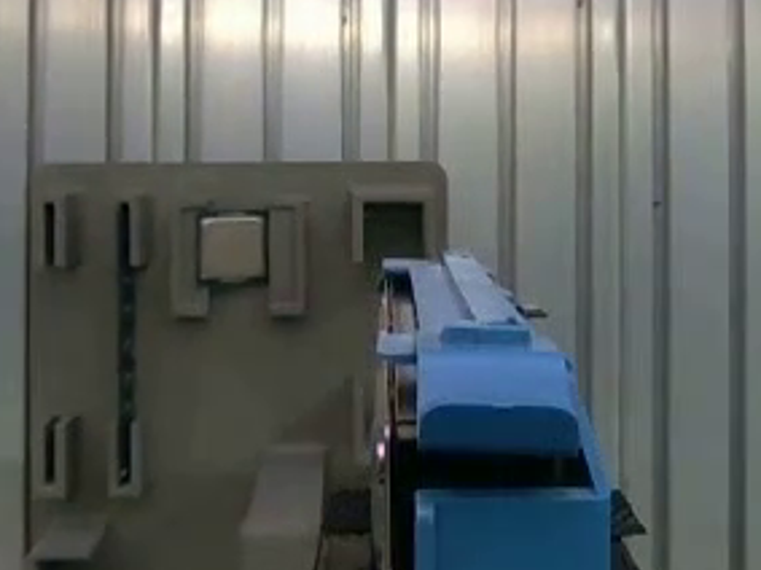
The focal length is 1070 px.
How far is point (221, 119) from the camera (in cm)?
54.4
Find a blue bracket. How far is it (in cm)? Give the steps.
Position in the image: (509, 533)
Endpoints: (418, 508), (609, 491)
Size in the image = √((609 - 418)² + (508 - 491)²) = 192 px
Actual size ≈ 2.1 cm
Depth = focal length · actual size / size in the image = 1070 · 2.1 / 192 = 11.7 cm
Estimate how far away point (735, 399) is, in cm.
55.0
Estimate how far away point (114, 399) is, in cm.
52.9
